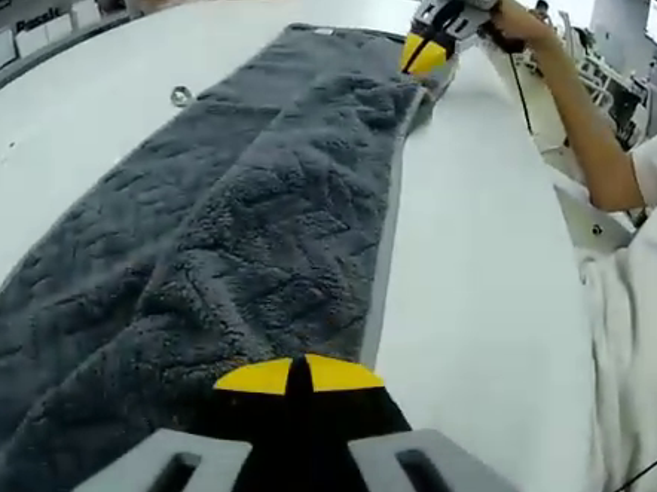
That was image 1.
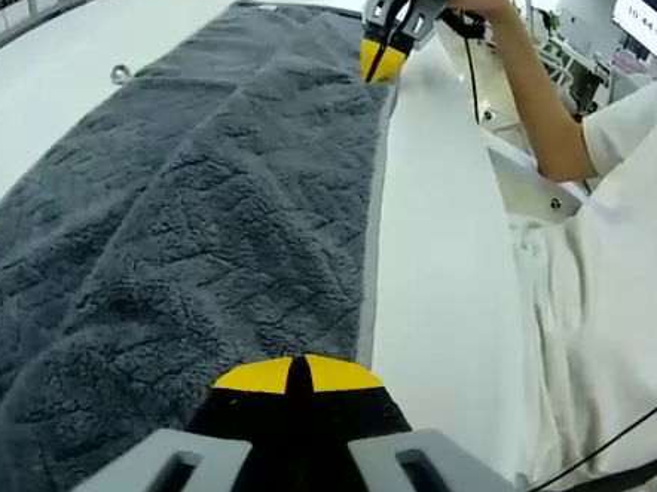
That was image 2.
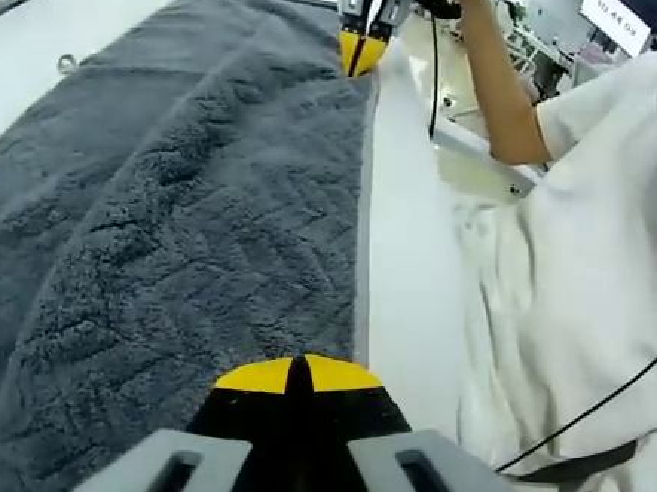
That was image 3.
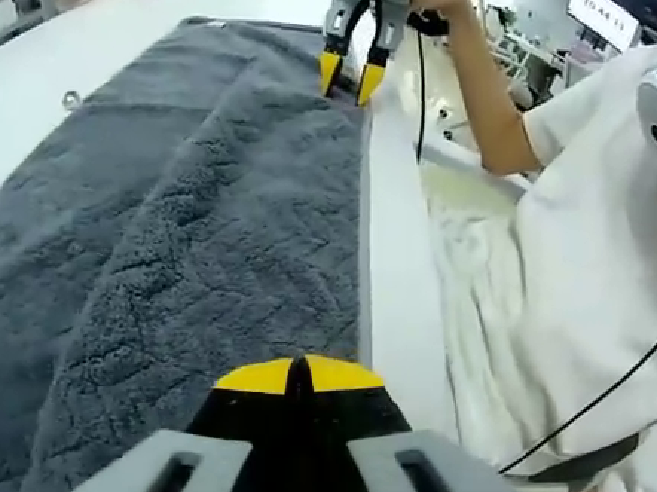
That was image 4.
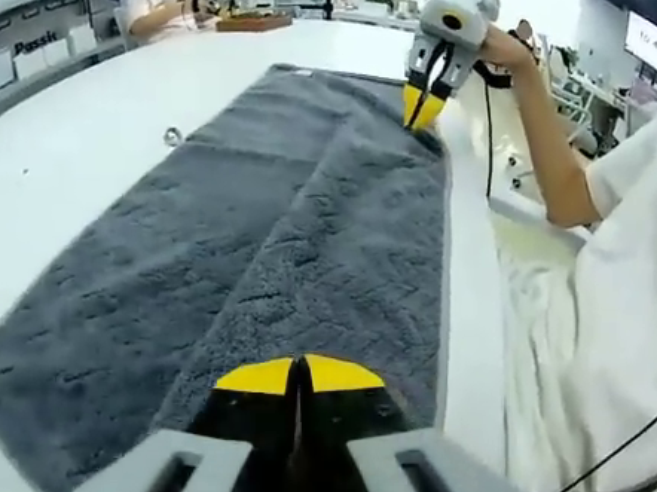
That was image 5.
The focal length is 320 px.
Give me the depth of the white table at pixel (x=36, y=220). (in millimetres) ~223mm
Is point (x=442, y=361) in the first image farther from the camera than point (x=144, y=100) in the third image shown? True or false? false
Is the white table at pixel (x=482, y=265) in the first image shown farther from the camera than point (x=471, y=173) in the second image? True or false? false
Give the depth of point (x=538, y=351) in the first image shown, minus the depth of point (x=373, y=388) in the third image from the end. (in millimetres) 53mm
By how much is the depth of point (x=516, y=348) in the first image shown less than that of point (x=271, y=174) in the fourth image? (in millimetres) 78mm
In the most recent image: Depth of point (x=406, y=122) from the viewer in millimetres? ~327mm
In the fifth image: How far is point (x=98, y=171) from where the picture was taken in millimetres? ~290mm
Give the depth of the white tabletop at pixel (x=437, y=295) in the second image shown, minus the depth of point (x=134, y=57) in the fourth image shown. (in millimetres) -168mm
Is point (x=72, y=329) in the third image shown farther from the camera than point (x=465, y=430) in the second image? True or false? false
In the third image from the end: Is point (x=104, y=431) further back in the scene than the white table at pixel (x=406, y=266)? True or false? false
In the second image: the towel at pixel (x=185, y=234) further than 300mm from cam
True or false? false
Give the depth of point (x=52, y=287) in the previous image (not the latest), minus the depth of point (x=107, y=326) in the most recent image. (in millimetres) -39mm
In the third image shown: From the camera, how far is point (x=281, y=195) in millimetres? ~170mm
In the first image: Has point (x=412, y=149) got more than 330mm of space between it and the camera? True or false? false
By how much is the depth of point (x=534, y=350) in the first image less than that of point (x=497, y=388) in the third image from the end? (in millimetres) 79mm
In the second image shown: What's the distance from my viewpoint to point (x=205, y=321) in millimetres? ~125mm
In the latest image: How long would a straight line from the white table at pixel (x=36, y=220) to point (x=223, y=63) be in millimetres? ~602mm
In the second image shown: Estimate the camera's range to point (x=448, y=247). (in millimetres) ~181mm
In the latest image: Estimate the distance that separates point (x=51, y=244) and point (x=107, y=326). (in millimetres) ~128mm
